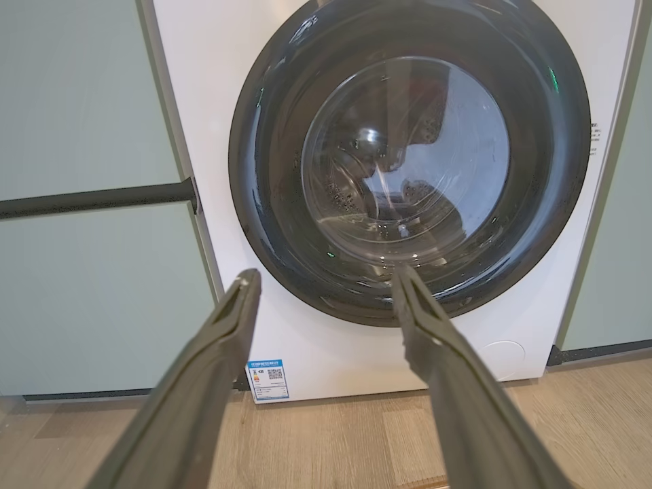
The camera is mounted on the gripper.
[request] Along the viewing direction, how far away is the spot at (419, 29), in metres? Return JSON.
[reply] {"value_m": 0.384}
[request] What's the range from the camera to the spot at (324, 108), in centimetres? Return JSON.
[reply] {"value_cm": 43.7}
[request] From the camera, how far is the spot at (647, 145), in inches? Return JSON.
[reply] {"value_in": 19.0}
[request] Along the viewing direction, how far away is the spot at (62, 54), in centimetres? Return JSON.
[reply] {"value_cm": 39.8}
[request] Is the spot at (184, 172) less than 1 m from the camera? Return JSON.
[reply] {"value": true}
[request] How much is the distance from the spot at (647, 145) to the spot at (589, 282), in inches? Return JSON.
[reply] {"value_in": 9.9}
